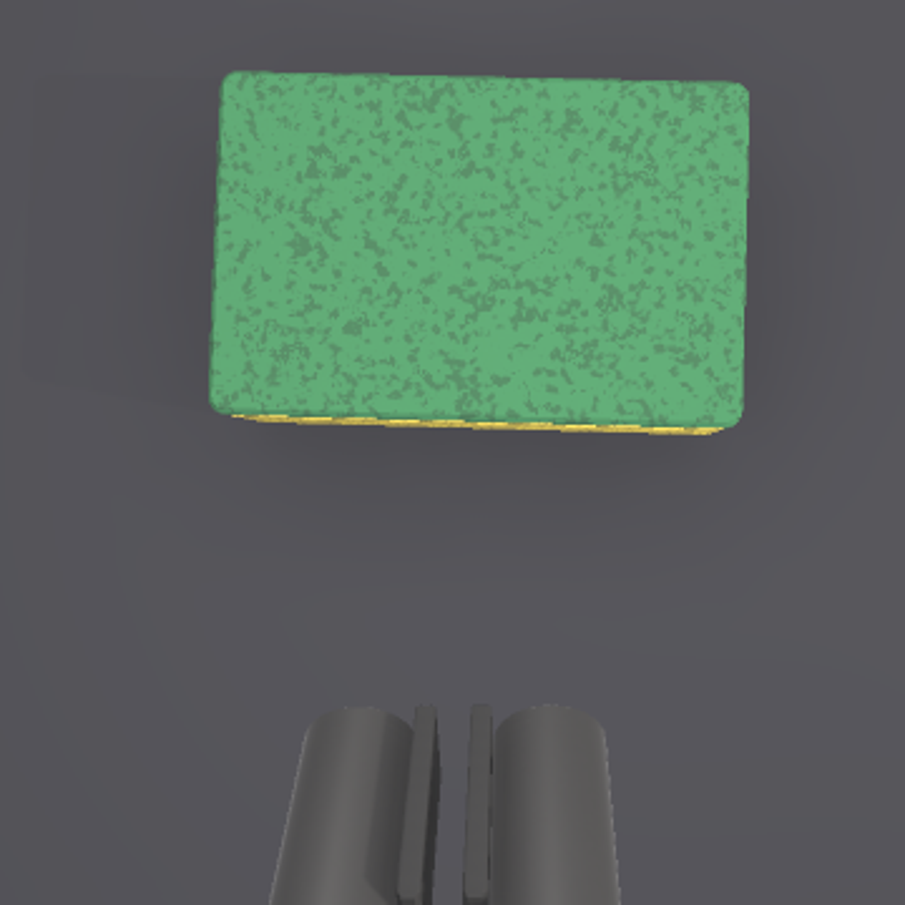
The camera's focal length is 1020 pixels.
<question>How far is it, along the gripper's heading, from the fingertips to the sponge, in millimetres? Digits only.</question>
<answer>112</answer>
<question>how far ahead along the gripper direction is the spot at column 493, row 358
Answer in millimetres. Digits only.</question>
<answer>100</answer>
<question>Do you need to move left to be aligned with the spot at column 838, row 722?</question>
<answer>no</answer>
